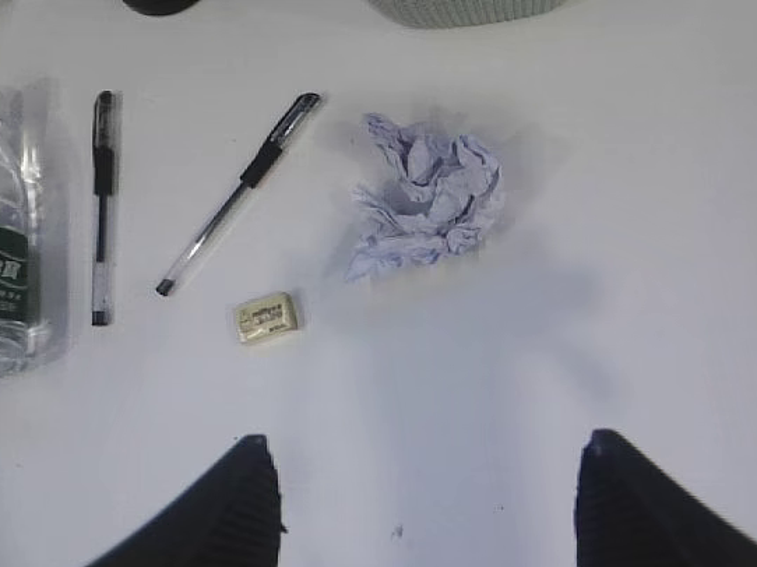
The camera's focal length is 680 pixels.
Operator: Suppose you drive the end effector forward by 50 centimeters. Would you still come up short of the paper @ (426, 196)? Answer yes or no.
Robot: no
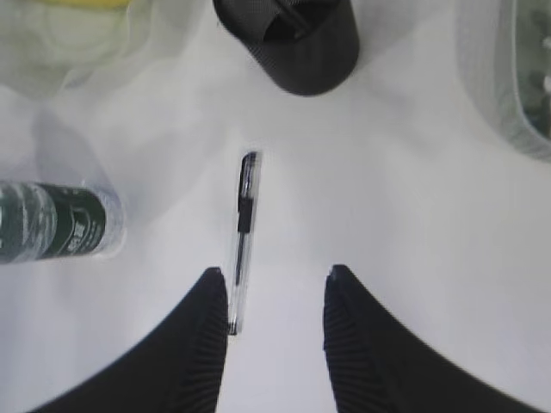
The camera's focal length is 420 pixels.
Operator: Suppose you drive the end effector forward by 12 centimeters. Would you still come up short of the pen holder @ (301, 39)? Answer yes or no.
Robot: yes
